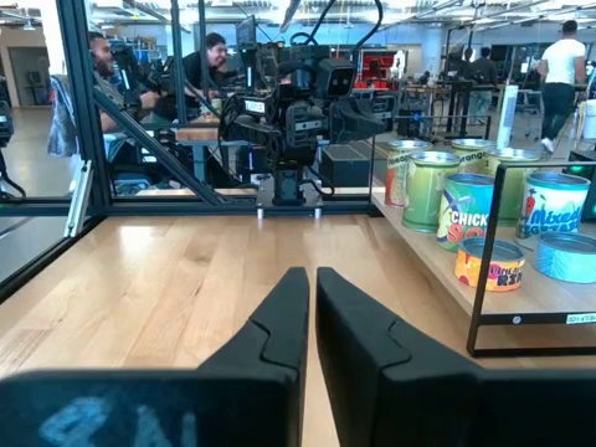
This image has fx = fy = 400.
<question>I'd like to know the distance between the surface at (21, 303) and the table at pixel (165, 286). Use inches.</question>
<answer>6.6 in</answer>
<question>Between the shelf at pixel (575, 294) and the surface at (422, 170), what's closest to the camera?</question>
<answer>the shelf at pixel (575, 294)</answer>
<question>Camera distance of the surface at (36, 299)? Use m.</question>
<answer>0.465 m</answer>
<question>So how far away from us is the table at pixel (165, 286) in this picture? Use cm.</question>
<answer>50.1 cm</answer>
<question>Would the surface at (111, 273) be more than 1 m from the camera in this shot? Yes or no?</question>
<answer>no</answer>
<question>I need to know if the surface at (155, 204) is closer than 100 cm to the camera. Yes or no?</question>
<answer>yes</answer>
